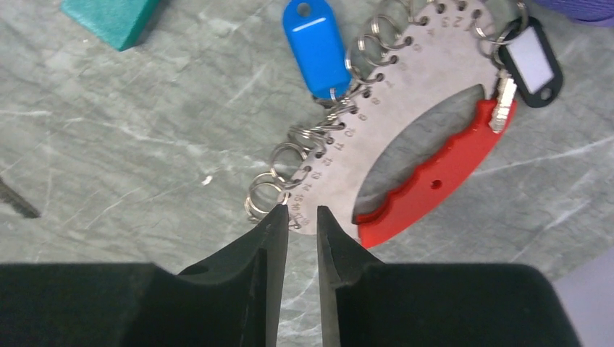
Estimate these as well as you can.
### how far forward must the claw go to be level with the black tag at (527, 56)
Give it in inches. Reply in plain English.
Along the tool axis, the black tag at (527, 56) sits beyond the tool tip by 2.3 inches.

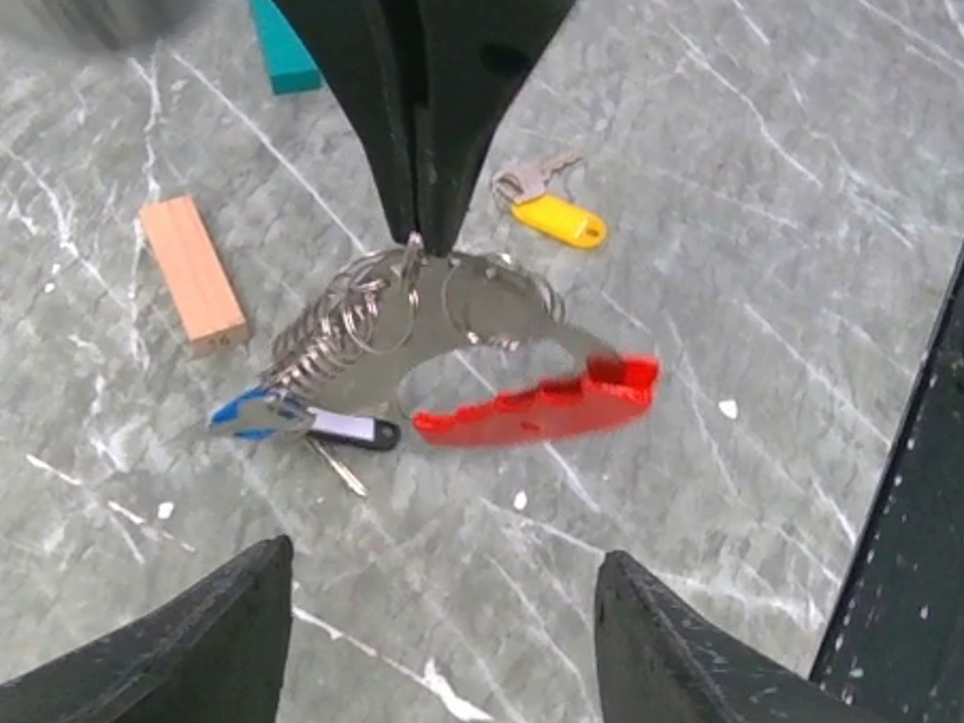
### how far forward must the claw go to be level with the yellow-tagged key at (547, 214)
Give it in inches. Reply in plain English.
Along the tool axis, the yellow-tagged key at (547, 214) sits beyond the tool tip by 11.5 inches.

